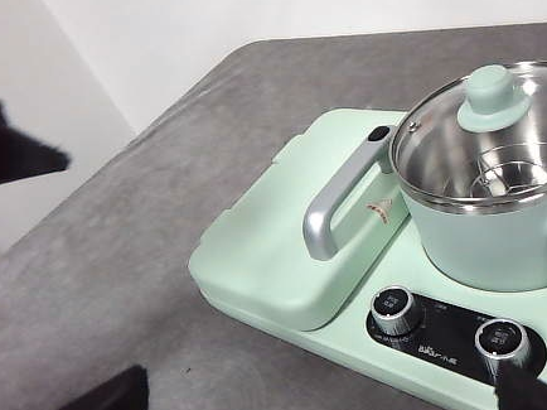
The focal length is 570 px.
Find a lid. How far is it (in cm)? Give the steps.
Position in the image: (506, 139)
Opposite edges: (482, 67), (531, 203)
Size in the image = √((531 − 482)² + (203 − 67)²) = 145 px
Physical size ≈ 9.6 cm
Depth = focal length × physical size / size in the image = 570 × 9.6 / 145 = 37.7 cm
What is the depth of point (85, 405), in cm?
10.1
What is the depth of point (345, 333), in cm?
44.0
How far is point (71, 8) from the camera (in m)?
1.356
